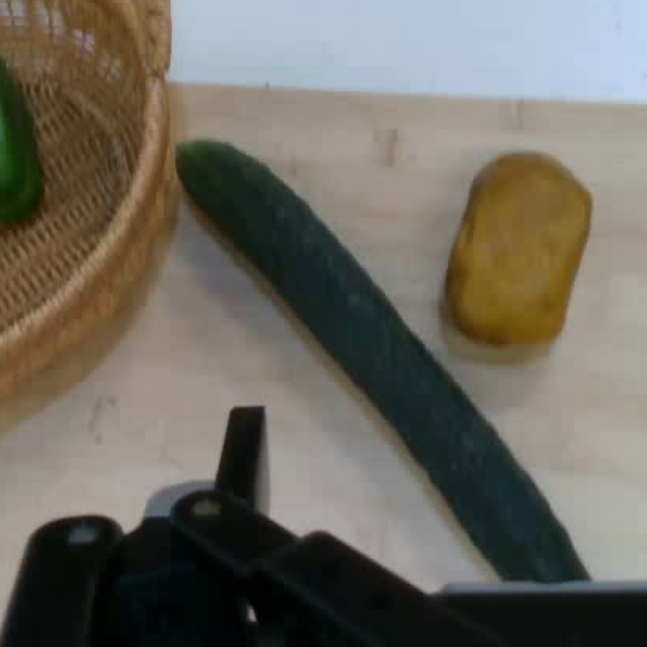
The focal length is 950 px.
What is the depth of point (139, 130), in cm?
50.8
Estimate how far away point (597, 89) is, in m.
0.509
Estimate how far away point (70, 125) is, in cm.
53.2
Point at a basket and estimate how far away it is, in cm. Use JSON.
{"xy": [27, 347], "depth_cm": 42.9}
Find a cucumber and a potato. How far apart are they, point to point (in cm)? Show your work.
Cucumber: at (376, 347), depth ~ 42.0 cm
Potato: at (519, 250), depth ~ 41.2 cm
Difference in the image plane ~ 7.5 cm
Depth difference = 42.0 - 41.2 = 0.8 cm
Total distance = sqrt(difference in the image plane**2 + depth difference**2) = sqrt(7.5**2 + 0.8**2) = 7.5 cm
